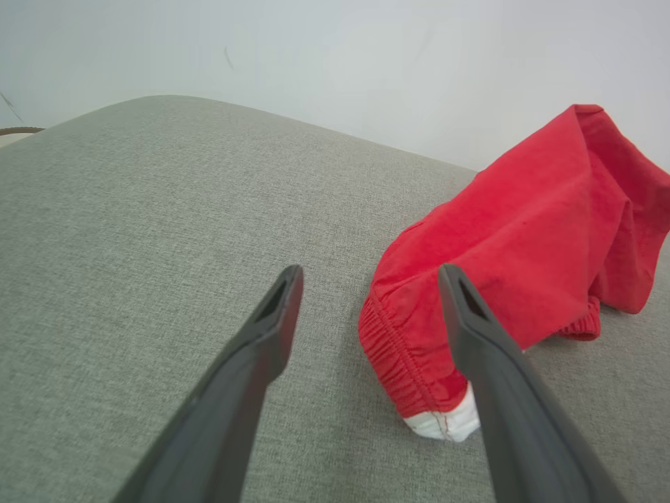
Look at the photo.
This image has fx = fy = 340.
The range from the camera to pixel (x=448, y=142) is 22.3 in.
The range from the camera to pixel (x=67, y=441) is 5.2 in.
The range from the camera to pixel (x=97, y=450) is 5.2 in.
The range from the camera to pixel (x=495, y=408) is 2.5 in.
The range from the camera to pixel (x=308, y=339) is 6.9 in.
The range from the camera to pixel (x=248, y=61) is 21.3 in.
